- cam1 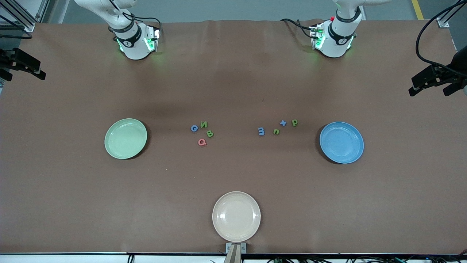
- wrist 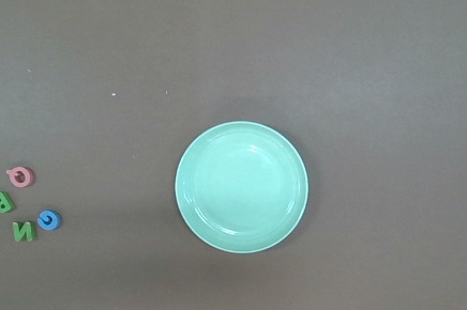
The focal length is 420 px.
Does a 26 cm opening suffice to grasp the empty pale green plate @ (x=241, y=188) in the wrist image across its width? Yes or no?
Yes.
